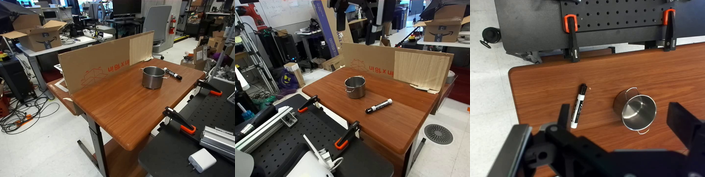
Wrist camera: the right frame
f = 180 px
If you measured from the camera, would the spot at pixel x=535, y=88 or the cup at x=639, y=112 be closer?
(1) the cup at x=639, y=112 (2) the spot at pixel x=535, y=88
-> (2) the spot at pixel x=535, y=88
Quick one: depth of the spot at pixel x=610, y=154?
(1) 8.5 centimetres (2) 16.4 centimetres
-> (1) 8.5 centimetres
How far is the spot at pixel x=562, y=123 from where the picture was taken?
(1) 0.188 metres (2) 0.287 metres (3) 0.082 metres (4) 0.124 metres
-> (4) 0.124 metres
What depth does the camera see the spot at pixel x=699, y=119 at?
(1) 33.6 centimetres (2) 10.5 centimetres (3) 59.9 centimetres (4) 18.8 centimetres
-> (3) 59.9 centimetres
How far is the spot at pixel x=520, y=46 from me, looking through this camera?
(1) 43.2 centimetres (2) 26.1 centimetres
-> (1) 43.2 centimetres
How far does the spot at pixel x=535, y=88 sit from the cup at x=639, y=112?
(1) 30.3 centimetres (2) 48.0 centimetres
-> (1) 30.3 centimetres
